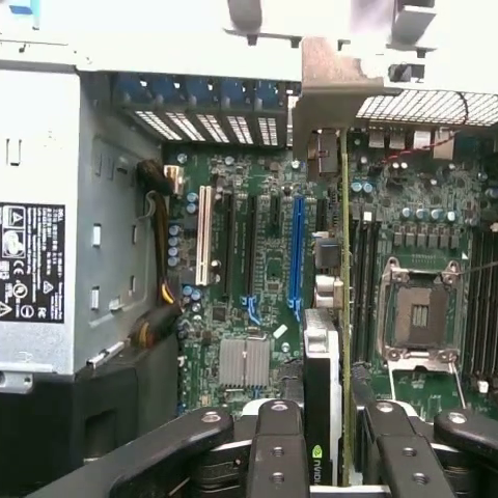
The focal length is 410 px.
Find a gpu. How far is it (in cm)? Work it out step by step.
Pixel: (322, 363)
Opposite edges: (304, 396), (340, 396)
Span in the image = 340 - 304 = 36 px
Real span ≈ 1.2 cm
Depth = focal length · real span / span in the image = 410 · 1.2 / 36 = 13.7 cm
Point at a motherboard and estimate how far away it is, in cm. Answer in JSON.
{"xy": [265, 259], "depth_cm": 36.8}
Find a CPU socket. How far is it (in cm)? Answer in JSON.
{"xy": [420, 311], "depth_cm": 37.4}
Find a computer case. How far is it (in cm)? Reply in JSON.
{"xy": [436, 107], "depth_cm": 29.2}
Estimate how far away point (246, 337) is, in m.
0.37
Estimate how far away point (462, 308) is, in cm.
37.5
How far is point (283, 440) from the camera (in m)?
0.09
